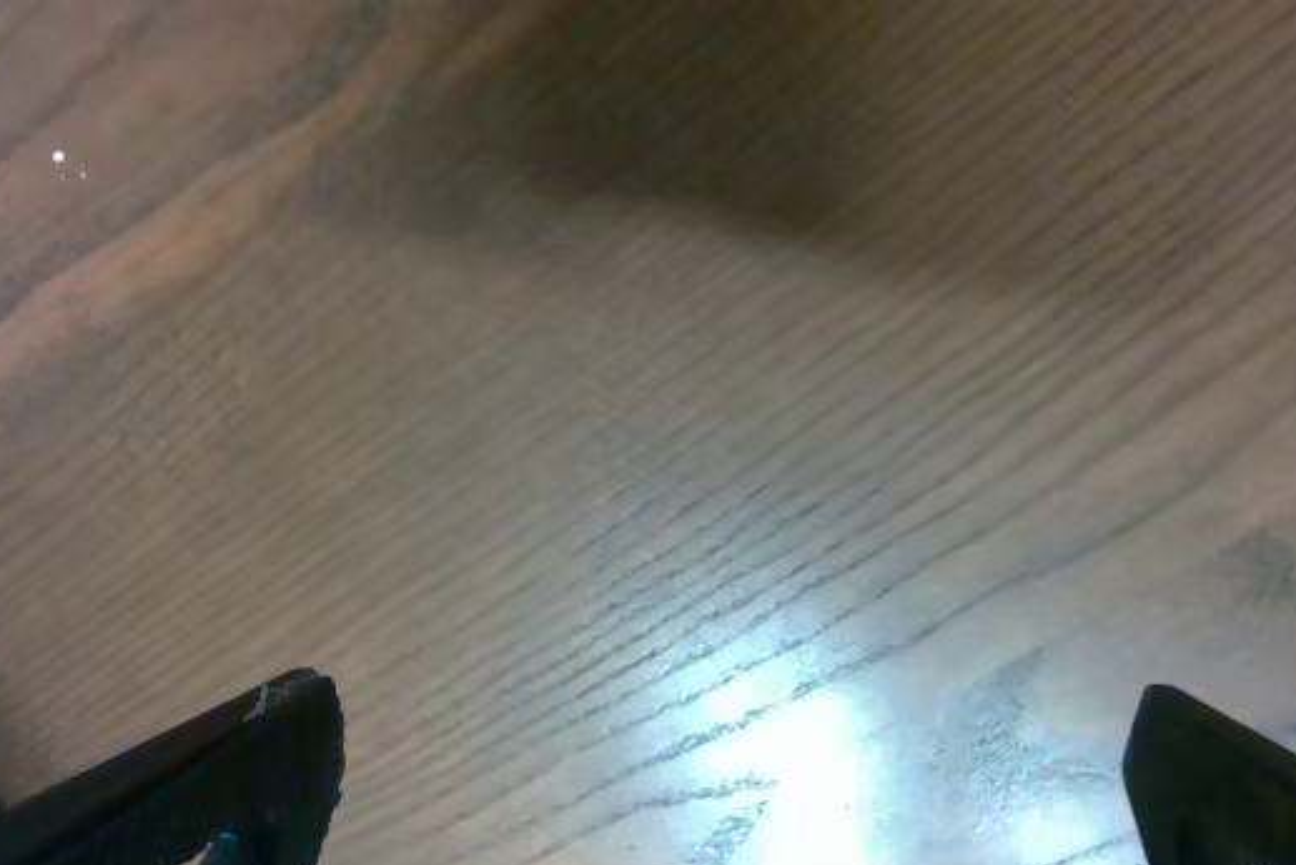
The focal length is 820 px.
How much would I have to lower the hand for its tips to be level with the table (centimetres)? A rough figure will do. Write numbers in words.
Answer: ten centimetres
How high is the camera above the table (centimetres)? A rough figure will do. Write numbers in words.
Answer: eighteen centimetres
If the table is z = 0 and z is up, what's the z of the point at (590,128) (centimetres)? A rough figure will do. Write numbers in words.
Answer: zero centimetres
